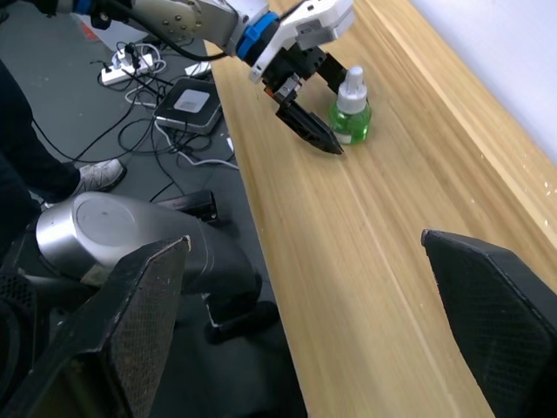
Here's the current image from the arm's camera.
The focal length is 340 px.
pixel <502, 379> camera range = 68 mm
pixel <372, 346> z distance from camera = 251 mm
pixel <445, 16> observed depth = 437 mm
pixel <206, 103> observed depth = 1272 mm
depth reading for pixel <338, 81> = 344 mm
pixel <445, 294> or pixel <447, 373> farther away = pixel <447, 373>
